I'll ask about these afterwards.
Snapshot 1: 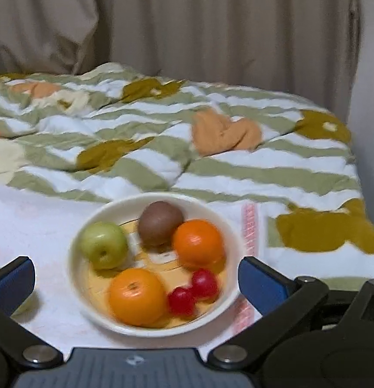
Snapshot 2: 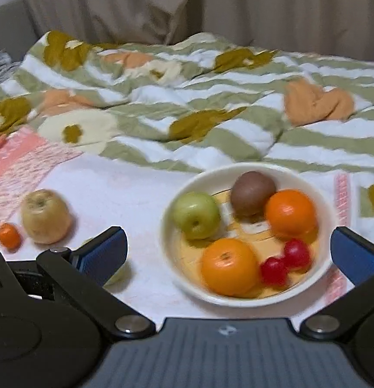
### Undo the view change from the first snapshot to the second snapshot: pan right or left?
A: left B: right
B: right

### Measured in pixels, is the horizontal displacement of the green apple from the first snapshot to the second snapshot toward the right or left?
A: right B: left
A: right

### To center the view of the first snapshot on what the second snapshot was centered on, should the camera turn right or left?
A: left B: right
A: left

